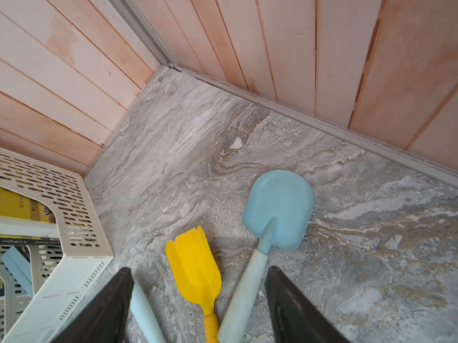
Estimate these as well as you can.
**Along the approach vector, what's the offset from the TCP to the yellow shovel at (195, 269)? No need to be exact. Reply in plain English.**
In the gripper's forward direction, the gap from the tips to the yellow shovel at (195, 269) measures 0.12 metres.

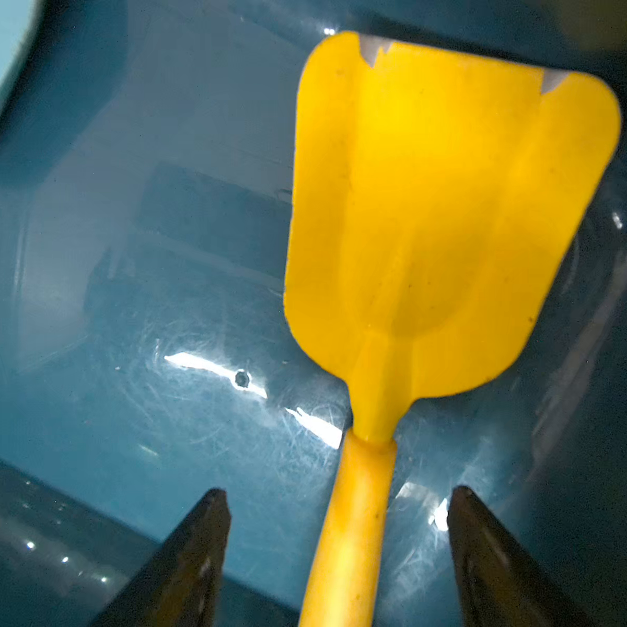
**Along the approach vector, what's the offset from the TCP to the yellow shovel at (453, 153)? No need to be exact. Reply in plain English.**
In the gripper's forward direction, the gap from the tips to the yellow shovel at (453, 153) measures 0.03 metres.

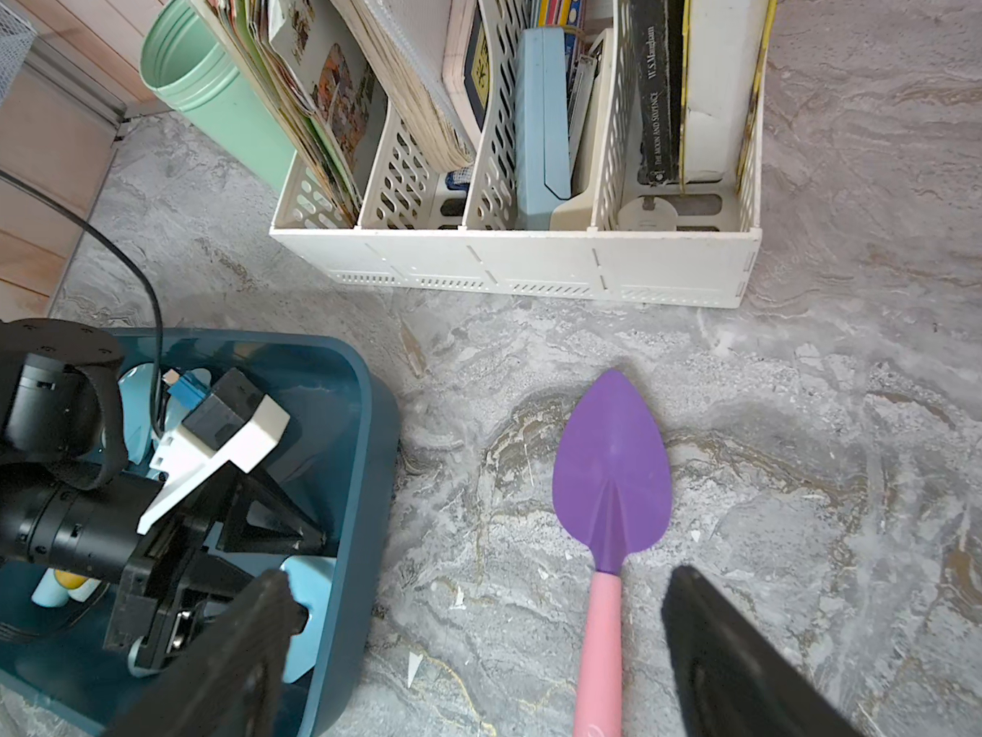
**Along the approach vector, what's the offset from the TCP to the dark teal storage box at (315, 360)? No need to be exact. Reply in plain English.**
In the gripper's forward direction, the gap from the tips to the dark teal storage box at (315, 360) measures 0.26 metres.

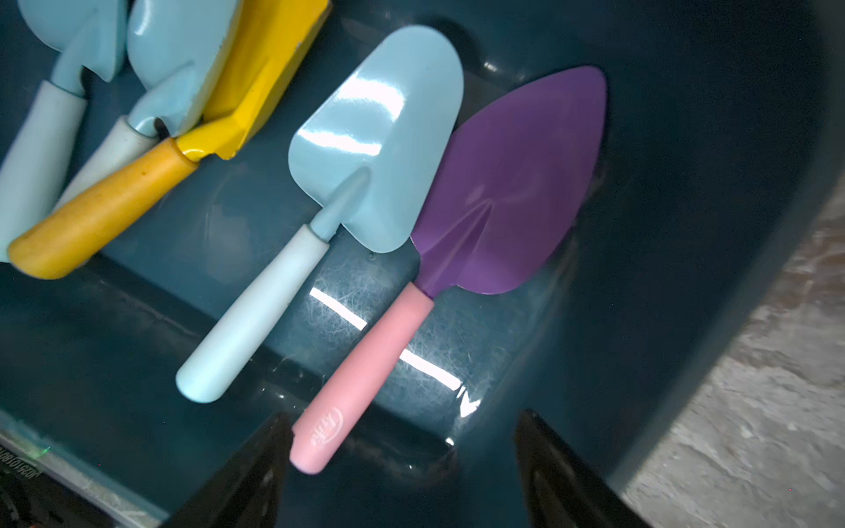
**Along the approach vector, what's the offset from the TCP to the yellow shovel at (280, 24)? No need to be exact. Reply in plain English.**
In the gripper's forward direction, the gap from the tips to the yellow shovel at (280, 24) measures 0.10 metres.

